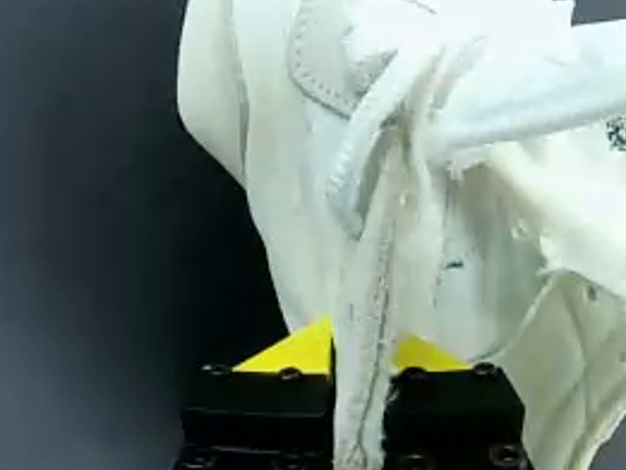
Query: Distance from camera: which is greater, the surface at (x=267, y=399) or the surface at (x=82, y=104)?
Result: The surface at (x=82, y=104) lies farther out.
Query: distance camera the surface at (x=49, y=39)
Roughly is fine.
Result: Depth: 198 millimetres.
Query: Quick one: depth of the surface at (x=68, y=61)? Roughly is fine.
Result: It's roughly 199 millimetres from the lens.
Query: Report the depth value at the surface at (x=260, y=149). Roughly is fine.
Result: Looks like 125 millimetres.
